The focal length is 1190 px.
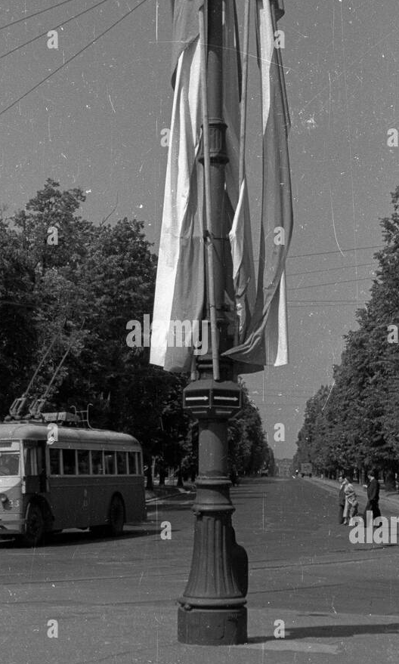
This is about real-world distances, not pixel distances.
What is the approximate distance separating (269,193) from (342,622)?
458cm

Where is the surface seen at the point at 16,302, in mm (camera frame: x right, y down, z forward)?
(-6564, -1057, 42610)

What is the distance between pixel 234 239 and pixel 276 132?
3.92 ft

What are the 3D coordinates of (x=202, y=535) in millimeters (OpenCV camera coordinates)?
(30, 1773, 10320)

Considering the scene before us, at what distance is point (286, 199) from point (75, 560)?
13.5m

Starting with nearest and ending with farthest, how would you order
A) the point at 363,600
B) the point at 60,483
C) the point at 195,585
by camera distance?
the point at 195,585
the point at 363,600
the point at 60,483

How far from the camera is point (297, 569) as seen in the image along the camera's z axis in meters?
21.2

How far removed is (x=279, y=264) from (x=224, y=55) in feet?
6.52

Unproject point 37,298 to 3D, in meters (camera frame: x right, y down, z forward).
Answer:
(-6.25, -1.31, 45.91)

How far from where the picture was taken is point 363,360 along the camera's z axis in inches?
3019

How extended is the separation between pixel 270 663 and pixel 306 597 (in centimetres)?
654

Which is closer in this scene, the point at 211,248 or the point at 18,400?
the point at 211,248

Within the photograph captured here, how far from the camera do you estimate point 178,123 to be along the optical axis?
35.6 feet

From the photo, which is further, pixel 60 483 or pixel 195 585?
pixel 60 483

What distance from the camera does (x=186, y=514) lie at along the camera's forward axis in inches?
1770

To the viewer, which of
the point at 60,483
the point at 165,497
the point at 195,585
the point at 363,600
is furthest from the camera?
the point at 165,497

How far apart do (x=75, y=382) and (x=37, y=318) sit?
13.0 ft

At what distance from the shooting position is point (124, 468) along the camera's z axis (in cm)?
3394

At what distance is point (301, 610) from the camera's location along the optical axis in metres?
13.8

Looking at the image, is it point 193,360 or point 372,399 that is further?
point 372,399

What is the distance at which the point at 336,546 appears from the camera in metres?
28.5

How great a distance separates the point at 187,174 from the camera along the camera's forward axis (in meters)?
10.7

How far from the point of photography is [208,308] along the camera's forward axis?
10.6 m
